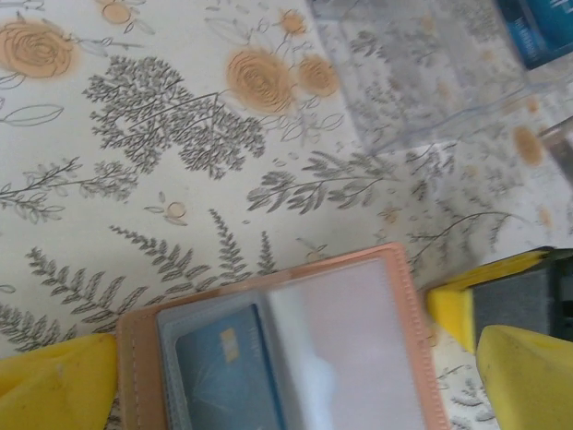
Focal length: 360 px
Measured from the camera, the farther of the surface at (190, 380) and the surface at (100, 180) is the surface at (100, 180).
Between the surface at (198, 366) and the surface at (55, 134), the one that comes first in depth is the surface at (198, 366).
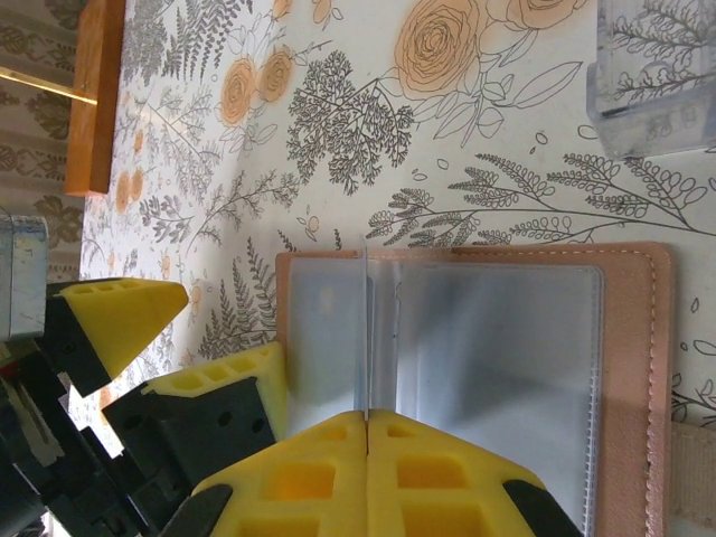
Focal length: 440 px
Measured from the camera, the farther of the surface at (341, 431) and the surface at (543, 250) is the surface at (543, 250).
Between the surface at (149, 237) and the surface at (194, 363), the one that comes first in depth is the surface at (194, 363).
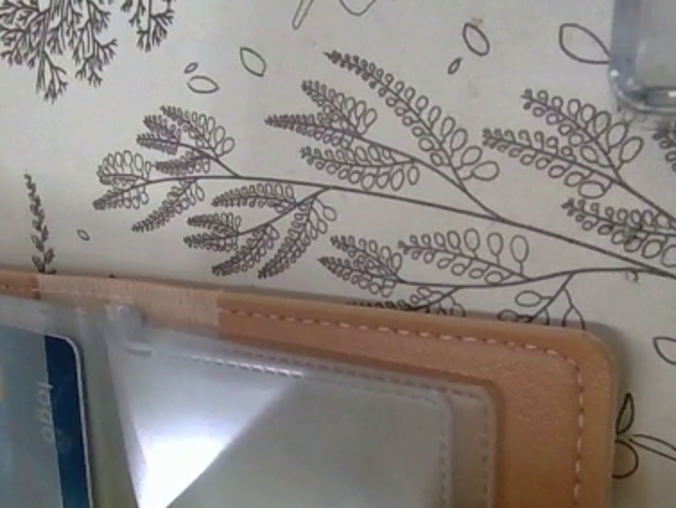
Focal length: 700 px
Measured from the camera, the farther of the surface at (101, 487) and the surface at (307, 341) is the surface at (101, 487).
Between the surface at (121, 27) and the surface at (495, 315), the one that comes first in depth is the surface at (495, 315).
